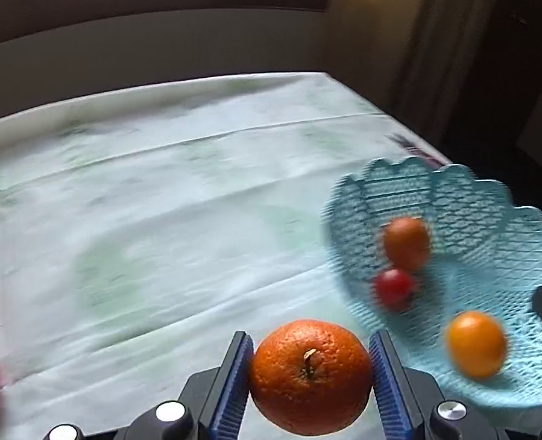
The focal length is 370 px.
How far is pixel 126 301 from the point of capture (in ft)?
0.714

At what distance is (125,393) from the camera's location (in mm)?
173

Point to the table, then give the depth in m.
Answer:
(134, 210), 0.277 m

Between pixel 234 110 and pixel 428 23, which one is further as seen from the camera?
pixel 428 23

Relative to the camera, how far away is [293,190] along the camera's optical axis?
32.0 cm

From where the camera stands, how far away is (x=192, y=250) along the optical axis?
0.256m

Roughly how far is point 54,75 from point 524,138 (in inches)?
98.02

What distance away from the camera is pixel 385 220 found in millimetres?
271

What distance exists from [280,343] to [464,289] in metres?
0.211

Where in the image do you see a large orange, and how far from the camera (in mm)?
(310, 377), 93 mm

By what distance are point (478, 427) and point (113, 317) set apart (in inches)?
8.02

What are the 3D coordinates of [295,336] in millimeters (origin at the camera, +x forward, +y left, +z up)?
(103, -7, -33)

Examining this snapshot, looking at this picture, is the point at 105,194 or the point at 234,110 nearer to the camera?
the point at 105,194

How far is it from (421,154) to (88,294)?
14.69 inches

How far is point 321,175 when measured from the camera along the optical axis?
34.4cm

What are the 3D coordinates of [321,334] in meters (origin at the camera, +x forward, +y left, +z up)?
(0.103, -0.014, -0.033)

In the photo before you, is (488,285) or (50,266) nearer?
(50,266)

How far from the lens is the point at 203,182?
1.029ft

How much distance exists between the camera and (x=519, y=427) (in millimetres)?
171
